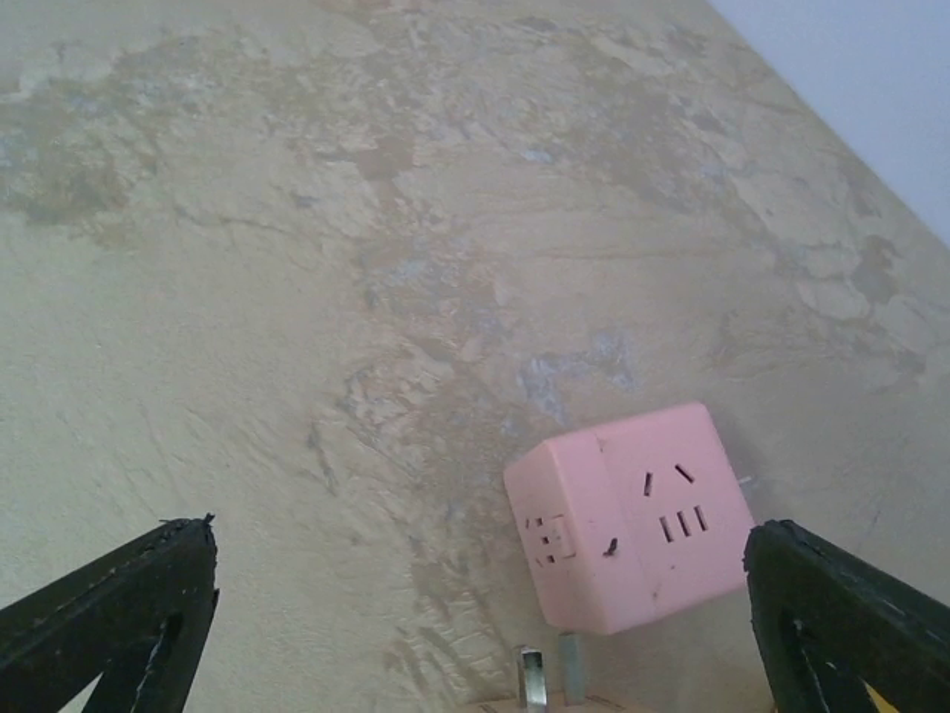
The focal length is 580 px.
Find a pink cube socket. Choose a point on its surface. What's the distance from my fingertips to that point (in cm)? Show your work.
Where the fingertips would meet: pixel (479, 555), depth ≈ 9.6 cm
Pink cube socket: pixel (634, 520), depth ≈ 17.5 cm
Forward = object depth − fingertip depth = 17.5 − 9.6 = 7.9 cm
Right of the fingertips ≈ 4.7 cm
Down from the fingertips ≈ 1.7 cm
Straight-line distance = √(forward² + right² + down²) = √(7.9² + 4.7² + 1.7²) = 9.3 cm
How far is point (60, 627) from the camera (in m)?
0.062
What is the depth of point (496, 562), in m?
0.220
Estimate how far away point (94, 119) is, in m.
0.254
